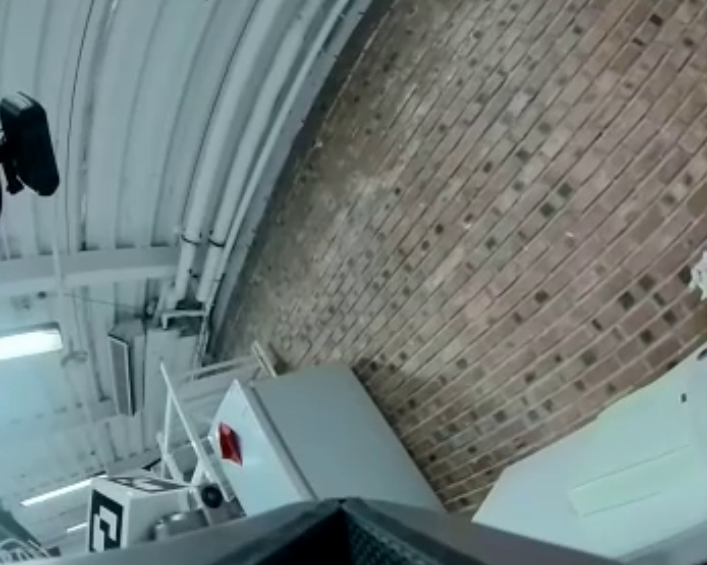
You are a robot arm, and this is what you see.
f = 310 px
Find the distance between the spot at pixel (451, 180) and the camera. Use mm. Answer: 1093 millimeters.
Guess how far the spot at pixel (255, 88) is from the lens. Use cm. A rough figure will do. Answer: 136 centimeters.
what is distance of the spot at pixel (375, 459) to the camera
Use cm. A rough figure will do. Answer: 104 centimeters.
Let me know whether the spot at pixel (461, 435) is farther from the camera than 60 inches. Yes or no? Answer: No.
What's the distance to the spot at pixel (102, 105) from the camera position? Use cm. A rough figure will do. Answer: 121 centimeters.
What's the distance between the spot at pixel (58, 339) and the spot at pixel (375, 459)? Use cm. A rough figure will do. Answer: 193 centimeters.
